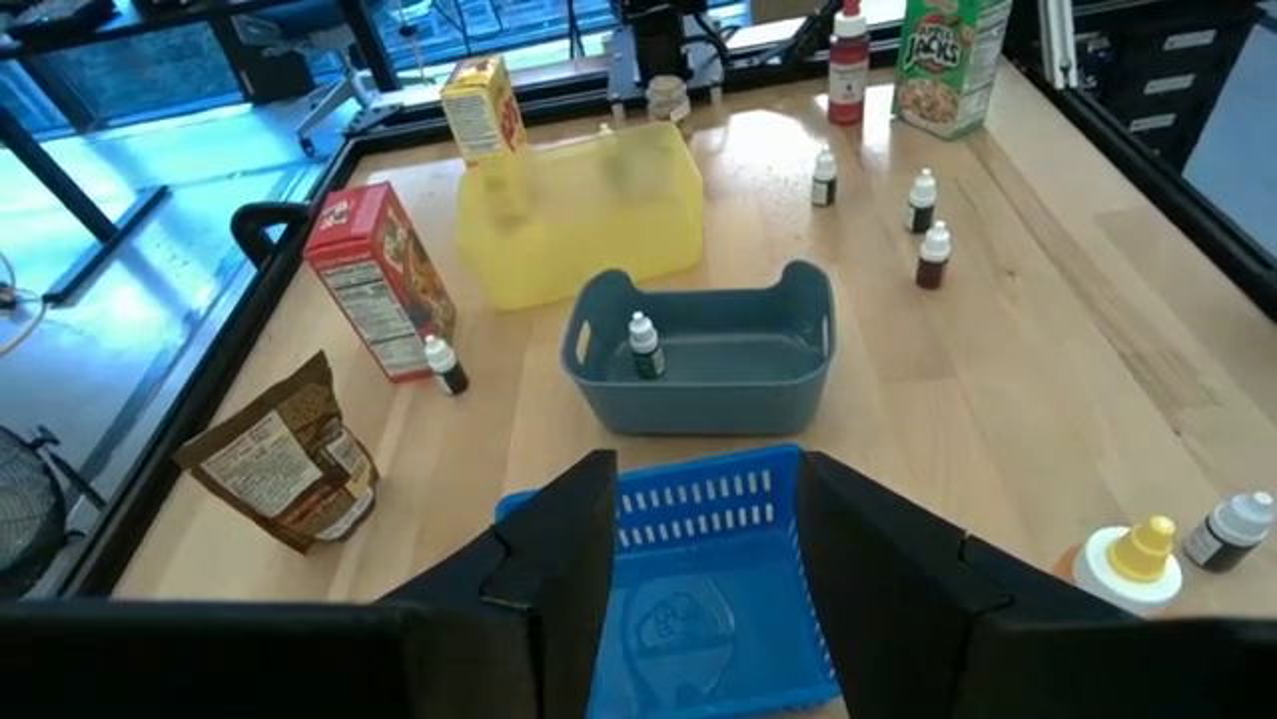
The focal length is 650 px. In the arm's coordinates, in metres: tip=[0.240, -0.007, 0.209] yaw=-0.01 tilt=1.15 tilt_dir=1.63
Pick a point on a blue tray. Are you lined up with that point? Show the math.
Blue tray: at (711, 648)
Where the gripper would land if it went straight down: below the image
Gap right in the image ≈ -0.013 m
Gap up in the image ≈ 0.061 m
Image right, in the arm's axes = (cos(yaw), sin(yaw)) = (cos(-0.01), sin(-0.01)) = (1.000, -0.010)
Image up, in the arm's axes = (-sin(yaw), cos(yaw)) = (0.010, 1.000)
Move = gap right × image right + gap up × image up = -0.013 × (1.000, -0.010) + 0.061 × (0.010, 1.000) = (-0.012, 0.061) m
New position = tip + move = (0.240, -0.007) + (-0.012, 0.061) = (0.228, 0.054) m
Length of the move = √((-0.012)² + 0.061²) = 0.062 m
Lined up (within 0.02 m)? 0.062 ≥ 0.02, so no
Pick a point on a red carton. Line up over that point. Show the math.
Red carton: at (366, 252)
Where the gripper would land if it went straight down: below the image
Gap right in the image ≈ -0.200 m
Gap up in the image ≈ 0.264 m
Image right, in the arm's axes = (cos(yaw), sin(yaw)) = (cos(-0.01), sin(-0.01)) = (1.000, -0.010)
Image up, in the arm's axes = (-sin(yaw), cos(yaw)) = (0.010, 1.000)
Move = gap right × image right + gap up × image up = -0.200 × (1.000, -0.010) + 0.264 × (0.010, 1.000) = (-0.197, 0.266) m
New position = tip + move = (0.240, -0.007) + (-0.197, 0.266) = (0.043, 0.259) m
Length of the move = √((-0.197)² + 0.266²) = 0.331 m
Already lined up (within 0.02 m)? 0.331 ≥ 0.02, so no
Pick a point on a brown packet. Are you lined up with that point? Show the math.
Brown packet: at (282, 460)
Where the gripper would land if it went straight down: below the image
Gap right in the image ≈ -0.228 m
Gap up in the image ≈ 0.144 m
Image right, in the arm's axes = (cos(yaw), sin(yaw)) = (cos(-0.01), sin(-0.01)) = (1.000, -0.010)
Image up, in the arm's axes = (-sin(yaw), cos(yaw)) = (0.010, 1.000)
Move = gap right × image right + gap up × image up = -0.228 × (1.000, -0.010) + 0.144 × (0.010, 1.000) = (-0.227, 0.146) m
New position = tip + move = (0.240, -0.007) + (-0.227, 0.146) = (0.013, 0.139) m
Length of the move = √((-0.227)² + 0.146²) = 0.270 m
Lined up (within 0.02 m)? 0.270 ≥ 0.02, so no
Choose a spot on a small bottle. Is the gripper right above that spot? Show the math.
Small bottle: at (441, 358)
Where the gripper would land if it went straight down: below the image
Gap right in the image ≈ -0.177 m
Gap up in the image ≈ 0.248 m
Image right, in the arm's axes = (cos(yaw), sin(yaw)) = (cos(-0.01), sin(-0.01)) = (1.000, -0.010)
Image up, in the arm's axes = (-sin(yaw), cos(yaw)) = (0.010, 1.000)
Move = gap right × image right + gap up × image up = -0.177 × (1.000, -0.010) + 0.248 × (0.010, 1.000) = (-0.175, 0.250) m
New position = tip + move = (0.240, -0.007) + (-0.175, 0.250) = (0.065, 0.243) m
Length of the move = √((-0.175)² + 0.250²) = 0.305 m
Lined up (within 0.02 m)? 0.305 ≥ 0.02, so no
